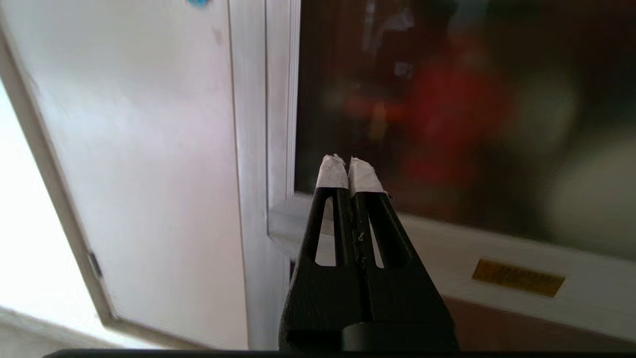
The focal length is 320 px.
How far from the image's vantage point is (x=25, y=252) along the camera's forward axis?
3.377 ft

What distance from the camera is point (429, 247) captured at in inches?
14.53

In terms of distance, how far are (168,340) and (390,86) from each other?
113.1cm

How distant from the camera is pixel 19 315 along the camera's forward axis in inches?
49.05

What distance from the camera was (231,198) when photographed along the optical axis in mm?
716

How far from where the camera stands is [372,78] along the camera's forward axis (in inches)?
12.75

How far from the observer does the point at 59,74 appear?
69.4cm

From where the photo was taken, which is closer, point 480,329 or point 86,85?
point 480,329

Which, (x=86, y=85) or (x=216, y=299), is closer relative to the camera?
(x=86, y=85)

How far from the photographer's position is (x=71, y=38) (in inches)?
25.33

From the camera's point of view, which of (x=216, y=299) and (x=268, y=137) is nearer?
(x=268, y=137)

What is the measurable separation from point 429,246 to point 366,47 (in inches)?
8.95

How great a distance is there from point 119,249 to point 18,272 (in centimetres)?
49.4

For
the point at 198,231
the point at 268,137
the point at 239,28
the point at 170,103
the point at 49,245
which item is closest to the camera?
the point at 268,137

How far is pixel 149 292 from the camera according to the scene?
0.984 meters

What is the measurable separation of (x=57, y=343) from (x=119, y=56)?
4.007ft

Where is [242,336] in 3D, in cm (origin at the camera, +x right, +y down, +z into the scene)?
(-22.5, 46.5, 95.2)

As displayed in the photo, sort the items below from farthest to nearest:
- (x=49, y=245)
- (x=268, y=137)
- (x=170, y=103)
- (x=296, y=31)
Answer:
1. (x=49, y=245)
2. (x=170, y=103)
3. (x=268, y=137)
4. (x=296, y=31)

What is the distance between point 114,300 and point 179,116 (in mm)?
781

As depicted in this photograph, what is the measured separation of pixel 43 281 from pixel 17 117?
24.73 inches

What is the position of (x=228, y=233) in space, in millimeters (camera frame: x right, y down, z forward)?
(-216, 128, 770)

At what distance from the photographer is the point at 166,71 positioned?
615mm

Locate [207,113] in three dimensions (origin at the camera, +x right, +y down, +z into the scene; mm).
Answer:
(-218, -131, 632)
